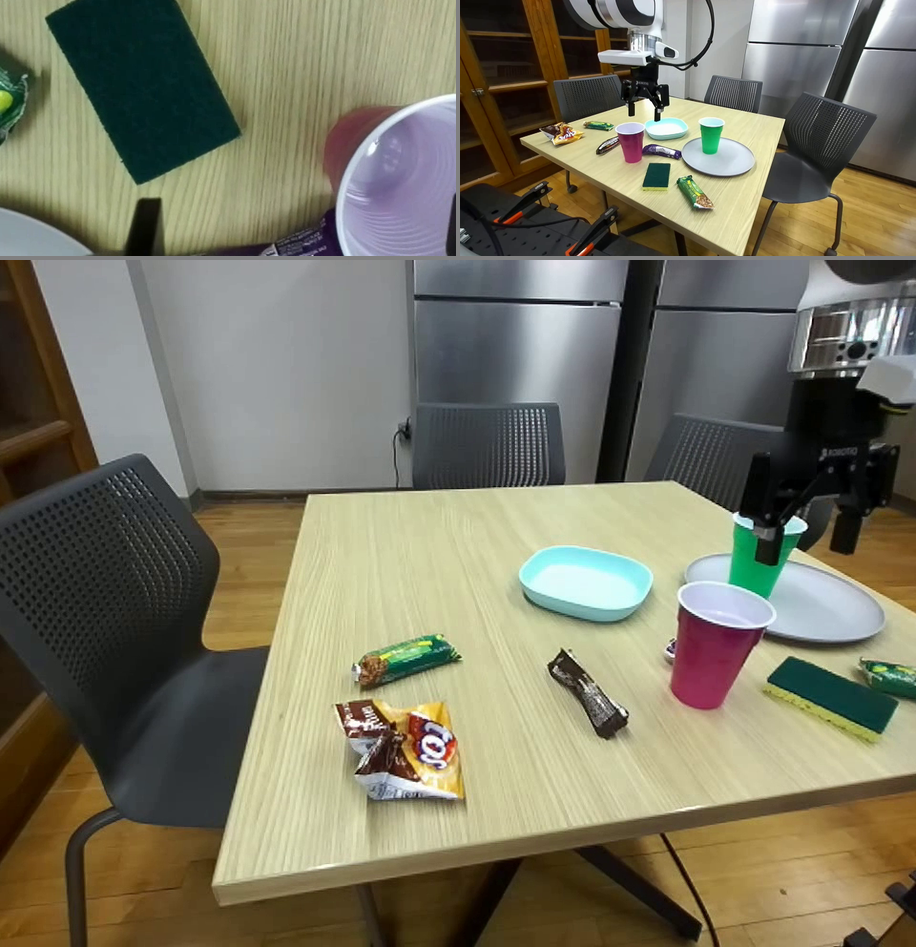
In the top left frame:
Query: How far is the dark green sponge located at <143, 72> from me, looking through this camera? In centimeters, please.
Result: 30.1 cm.
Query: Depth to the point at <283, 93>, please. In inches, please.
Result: 12.8 in.
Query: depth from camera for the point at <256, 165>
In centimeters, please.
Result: 32.9 cm.
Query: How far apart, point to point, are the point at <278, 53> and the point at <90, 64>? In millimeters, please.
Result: 109 mm.
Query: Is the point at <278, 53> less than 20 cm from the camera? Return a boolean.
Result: False
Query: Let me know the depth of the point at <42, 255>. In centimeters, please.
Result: 32.4 cm.
